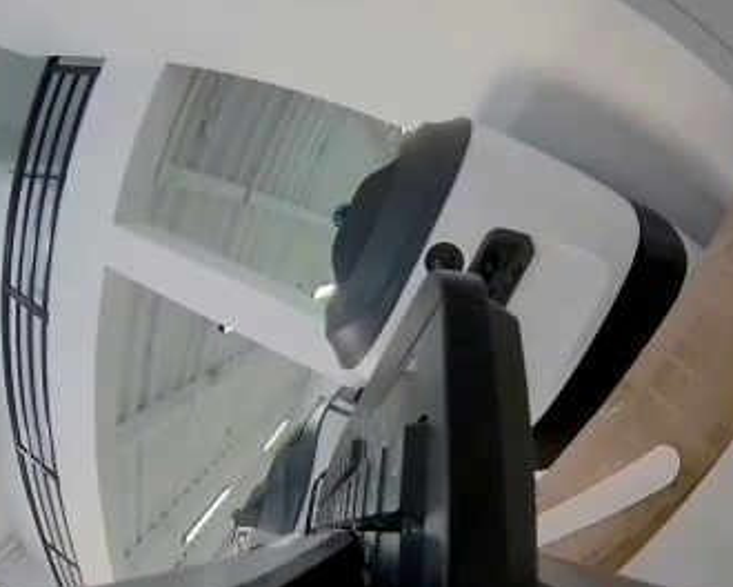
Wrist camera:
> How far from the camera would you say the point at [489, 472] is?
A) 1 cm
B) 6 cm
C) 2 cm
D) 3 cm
B) 6 cm
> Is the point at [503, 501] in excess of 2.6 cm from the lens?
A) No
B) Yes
B) Yes
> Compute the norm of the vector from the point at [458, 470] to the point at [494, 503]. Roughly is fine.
1 cm
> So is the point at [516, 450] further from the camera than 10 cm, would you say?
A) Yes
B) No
B) No
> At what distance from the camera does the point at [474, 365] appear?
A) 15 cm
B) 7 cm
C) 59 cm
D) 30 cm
B) 7 cm
